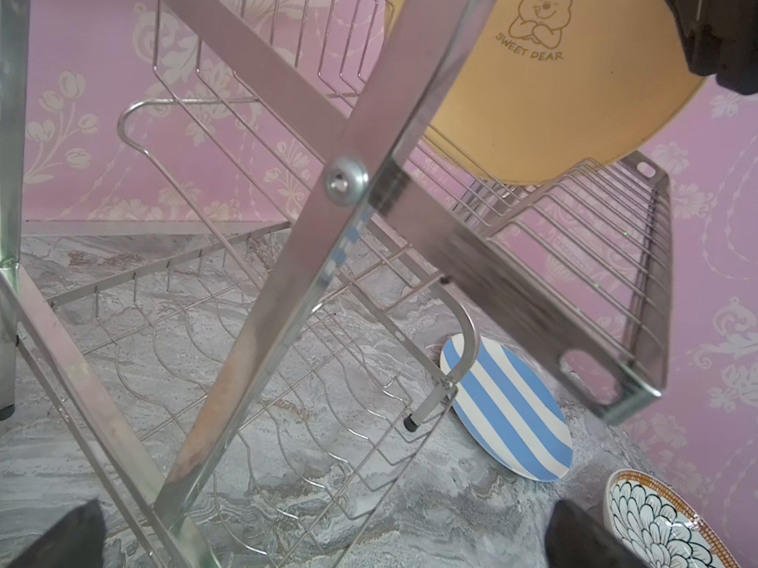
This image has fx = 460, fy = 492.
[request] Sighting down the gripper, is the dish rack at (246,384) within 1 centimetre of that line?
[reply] nope
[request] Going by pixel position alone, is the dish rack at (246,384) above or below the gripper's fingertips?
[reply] above
